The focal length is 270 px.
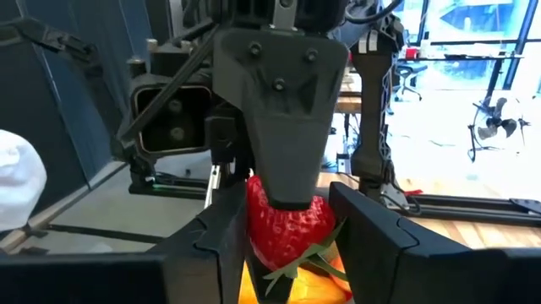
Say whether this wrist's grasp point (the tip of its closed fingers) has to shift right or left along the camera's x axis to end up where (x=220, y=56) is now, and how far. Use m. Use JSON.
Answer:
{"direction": "left", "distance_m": 0.030}

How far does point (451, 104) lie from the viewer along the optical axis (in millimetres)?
4193

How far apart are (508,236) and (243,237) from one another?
710mm

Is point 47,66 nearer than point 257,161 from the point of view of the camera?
No

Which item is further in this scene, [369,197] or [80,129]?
[80,129]

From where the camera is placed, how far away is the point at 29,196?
0.197 metres

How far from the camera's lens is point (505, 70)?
3715 millimetres

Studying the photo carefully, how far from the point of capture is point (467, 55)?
3.778 m

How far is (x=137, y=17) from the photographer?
9.790 ft

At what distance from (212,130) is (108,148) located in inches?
118.57

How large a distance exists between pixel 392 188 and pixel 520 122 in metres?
3.033

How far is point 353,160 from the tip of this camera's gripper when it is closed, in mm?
535

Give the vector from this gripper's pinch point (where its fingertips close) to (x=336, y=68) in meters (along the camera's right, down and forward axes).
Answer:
(0.018, -0.053, 0.006)

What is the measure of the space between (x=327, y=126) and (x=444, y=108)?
15.763 feet

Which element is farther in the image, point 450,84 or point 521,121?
point 450,84

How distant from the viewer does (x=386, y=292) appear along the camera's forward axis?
6.7 cm

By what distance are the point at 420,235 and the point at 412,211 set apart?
64.8 centimetres

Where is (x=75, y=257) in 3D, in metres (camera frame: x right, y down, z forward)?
(-0.025, 0.014, 0.035)

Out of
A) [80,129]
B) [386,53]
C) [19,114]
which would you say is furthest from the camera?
[80,129]

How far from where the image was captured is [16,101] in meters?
1.887

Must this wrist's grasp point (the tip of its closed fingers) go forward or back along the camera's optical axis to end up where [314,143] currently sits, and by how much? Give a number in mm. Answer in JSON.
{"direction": "back", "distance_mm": 20}

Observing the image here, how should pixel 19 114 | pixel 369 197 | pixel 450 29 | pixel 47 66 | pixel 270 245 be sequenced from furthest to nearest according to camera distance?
1. pixel 450 29
2. pixel 47 66
3. pixel 19 114
4. pixel 369 197
5. pixel 270 245

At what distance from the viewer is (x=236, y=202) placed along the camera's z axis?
0.281 ft

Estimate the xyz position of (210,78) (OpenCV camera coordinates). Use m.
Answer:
(-0.034, -0.041, 0.159)

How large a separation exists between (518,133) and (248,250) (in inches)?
144.41

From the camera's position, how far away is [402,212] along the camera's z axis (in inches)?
25.10

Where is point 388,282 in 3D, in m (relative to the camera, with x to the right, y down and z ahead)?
(0.029, 0.032, 0.066)
